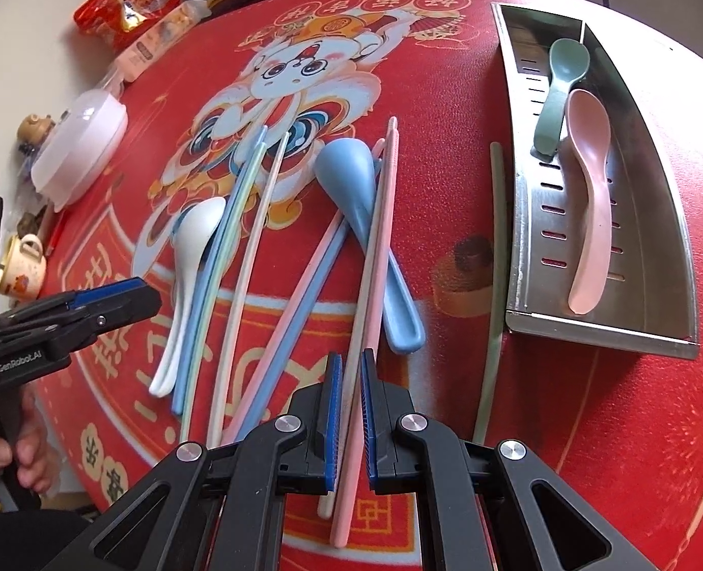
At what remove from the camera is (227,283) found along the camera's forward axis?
191 mm

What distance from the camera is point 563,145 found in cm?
15.4

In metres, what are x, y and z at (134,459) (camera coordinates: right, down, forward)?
(-0.164, 0.132, 0.168)

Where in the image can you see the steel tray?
[668,234]

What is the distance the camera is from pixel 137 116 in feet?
1.246

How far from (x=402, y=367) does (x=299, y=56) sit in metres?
0.326

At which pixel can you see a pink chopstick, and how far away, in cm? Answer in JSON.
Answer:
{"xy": [384, 234], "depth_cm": 15.1}

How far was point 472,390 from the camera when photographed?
13.0 cm

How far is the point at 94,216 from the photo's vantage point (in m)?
0.304

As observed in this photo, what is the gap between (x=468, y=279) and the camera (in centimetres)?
14.8

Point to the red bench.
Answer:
(608, 433)

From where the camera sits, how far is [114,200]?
0.294m

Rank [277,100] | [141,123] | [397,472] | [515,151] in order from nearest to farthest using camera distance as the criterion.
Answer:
[397,472] < [515,151] < [277,100] < [141,123]

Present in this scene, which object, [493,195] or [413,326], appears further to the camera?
[493,195]

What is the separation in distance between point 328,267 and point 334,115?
130 mm

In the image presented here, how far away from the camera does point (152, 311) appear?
156 millimetres

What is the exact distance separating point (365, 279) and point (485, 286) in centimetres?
5.9

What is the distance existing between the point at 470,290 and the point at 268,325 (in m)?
0.109

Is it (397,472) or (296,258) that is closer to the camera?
(397,472)

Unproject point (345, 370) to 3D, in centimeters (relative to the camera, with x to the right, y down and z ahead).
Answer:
(-0.3, 3.9, 14.2)
